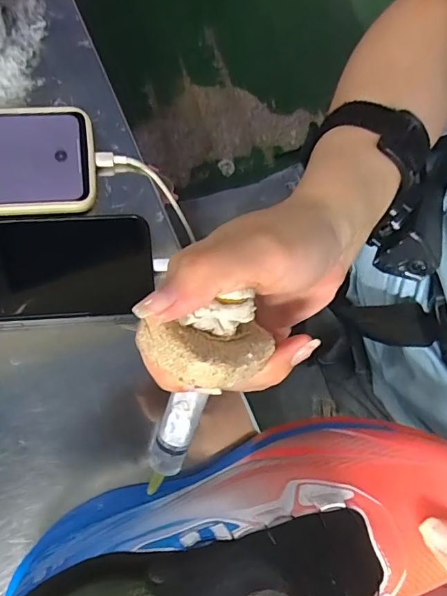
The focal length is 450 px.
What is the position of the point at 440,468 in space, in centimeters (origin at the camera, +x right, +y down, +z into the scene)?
(10.7, 8.7, 23.3)

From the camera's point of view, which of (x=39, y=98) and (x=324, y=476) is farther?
(x=39, y=98)

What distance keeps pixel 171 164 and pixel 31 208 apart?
0.951 m

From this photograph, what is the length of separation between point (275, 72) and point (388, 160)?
149.2cm

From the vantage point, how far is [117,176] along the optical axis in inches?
13.54

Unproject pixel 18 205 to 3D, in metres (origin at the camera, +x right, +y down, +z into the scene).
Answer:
(-0.143, -0.062, 0.306)

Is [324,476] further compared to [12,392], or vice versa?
[12,392]

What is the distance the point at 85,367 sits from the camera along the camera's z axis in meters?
0.285

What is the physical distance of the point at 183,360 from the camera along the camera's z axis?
6.78 inches

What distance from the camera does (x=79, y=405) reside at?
0.280 meters

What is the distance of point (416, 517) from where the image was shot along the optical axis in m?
0.219

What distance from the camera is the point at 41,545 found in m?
0.222

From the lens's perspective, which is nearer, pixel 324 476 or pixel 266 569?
pixel 266 569

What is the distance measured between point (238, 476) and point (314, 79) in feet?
5.843

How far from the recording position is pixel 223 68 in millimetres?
1331

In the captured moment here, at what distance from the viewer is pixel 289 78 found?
168.2 cm

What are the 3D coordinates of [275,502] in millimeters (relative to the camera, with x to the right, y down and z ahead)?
(23, 95, 203)

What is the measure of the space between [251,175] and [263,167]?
0.128ft

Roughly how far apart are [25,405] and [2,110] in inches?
8.38

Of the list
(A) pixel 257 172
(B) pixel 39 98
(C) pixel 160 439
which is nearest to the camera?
(C) pixel 160 439

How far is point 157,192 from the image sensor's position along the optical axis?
1.133 feet

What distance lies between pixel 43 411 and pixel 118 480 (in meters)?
0.065

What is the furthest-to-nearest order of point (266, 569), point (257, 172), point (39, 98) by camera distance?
point (257, 172) > point (39, 98) > point (266, 569)
